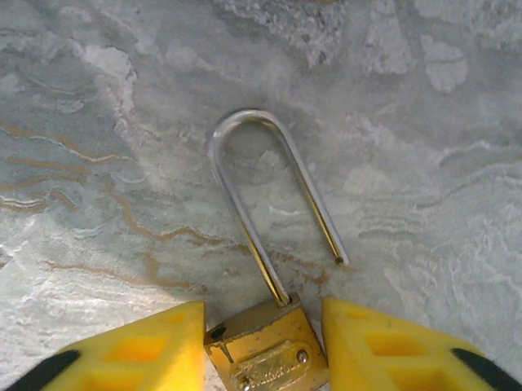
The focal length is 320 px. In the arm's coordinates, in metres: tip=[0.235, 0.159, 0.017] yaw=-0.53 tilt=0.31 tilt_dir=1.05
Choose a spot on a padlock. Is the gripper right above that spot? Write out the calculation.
Padlock: at (267, 351)
Spot straight below the gripper: (265, 316)
Gap right in the picture ≈ 0.000 m
Gap up in the picture ≈ -0.008 m
Picture right, in the arm's axes = (cos(yaw), sin(yaw)) = (cos(-0.53), sin(-0.53)) = (0.863, -0.506)
Picture up, in the arm's axes = (-sin(yaw), cos(yaw)) = (0.506, 0.863)
Move = gap right · picture right + gap up · picture up = 0.000 · (0.863, -0.506) + (-0.008) · (0.506, 0.863) = (-0.004, -0.007) m
Target = tip + move = (0.235, 0.159) + (-0.004, -0.007) = (0.231, 0.152) m
Distance to move = √((-0.004)² + (-0.007)²) = 0.008 m
Lined up (within 0.02 m)? 0.008 < 0.02, so yes
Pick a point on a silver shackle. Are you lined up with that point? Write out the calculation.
Silver shackle: at (247, 115)
Spot straight below the gripper: (265, 316)
Gap right in the picture ≈ -0.004 m
Gap up in the picture ≈ 0.059 m
Picture right, in the arm's axes = (cos(yaw), sin(yaw)) = (cos(-0.53), sin(-0.53)) = (0.863, -0.506)
Picture up, in the arm's axes = (-sin(yaw), cos(yaw)) = (0.506, 0.863)
Move = gap right · picture right + gap up · picture up = -0.004 · (0.863, -0.506) + 0.059 · (0.506, 0.863) = (0.026, 0.053) m
Target = tip + move = (0.235, 0.159) + (0.026, 0.053) = (0.261, 0.212) m
Distance to move = √(0.026² + 0.053²) = 0.059 m
Lined up (within 0.02 m)? 0.059 ≥ 0.02, so no
